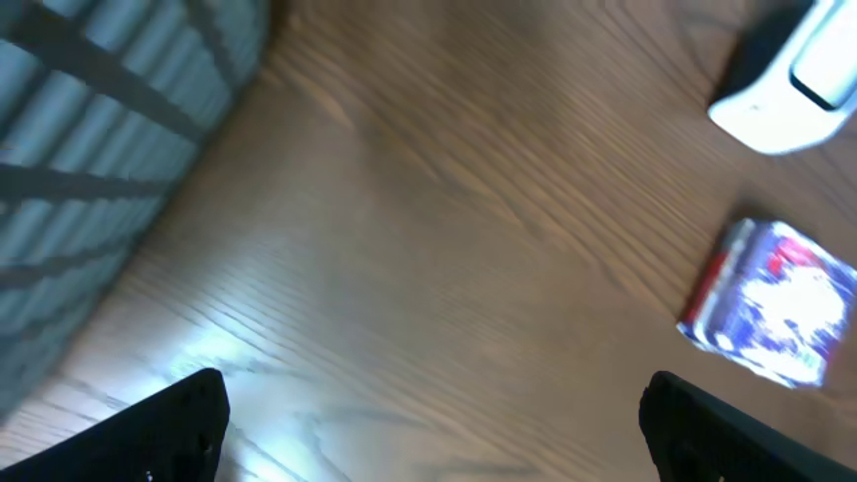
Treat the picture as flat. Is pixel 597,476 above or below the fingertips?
Pixel 597,476 appears below the fingertips in the picture.
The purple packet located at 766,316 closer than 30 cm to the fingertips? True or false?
False.
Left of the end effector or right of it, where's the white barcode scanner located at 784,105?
For the white barcode scanner located at 784,105, it's right.
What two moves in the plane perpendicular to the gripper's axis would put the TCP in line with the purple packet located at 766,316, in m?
Aligning the claw with the purple packet located at 766,316 in the gripper's frame takes 0.284 m to the right and 0.145 m down.
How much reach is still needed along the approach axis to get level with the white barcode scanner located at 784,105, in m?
It's 0.305 m.
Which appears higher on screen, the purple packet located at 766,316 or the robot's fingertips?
The purple packet located at 766,316 is higher in the 2D image.
